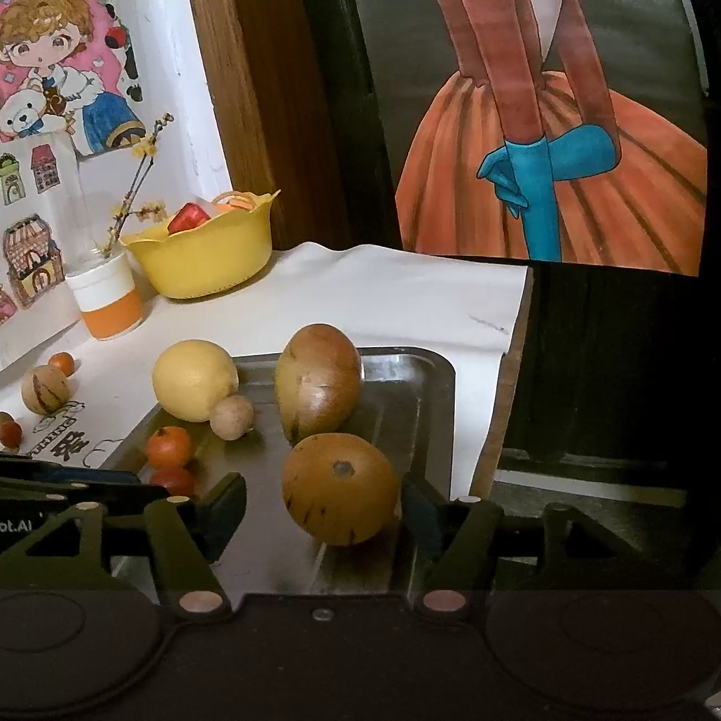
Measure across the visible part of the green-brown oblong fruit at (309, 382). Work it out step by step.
Real span: about 4.8 cm
Edge pixels: (276, 390), (361, 370)
Apparent span = sqrt((361 - 276)^2 + (390 - 370)^2) = 87 px
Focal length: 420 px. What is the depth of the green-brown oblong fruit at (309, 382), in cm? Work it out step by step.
Distance from the camera = focal length * real span / apparent span = 420 * 4.8 / 87 = 23.2 cm
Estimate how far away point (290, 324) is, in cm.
38.9
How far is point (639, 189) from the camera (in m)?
0.48
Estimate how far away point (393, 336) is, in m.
0.33
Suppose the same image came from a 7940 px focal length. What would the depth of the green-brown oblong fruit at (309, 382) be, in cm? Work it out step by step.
Distance from the camera = focal length * real span / apparent span = 7940 * 4.8 / 87 = 438.1 cm
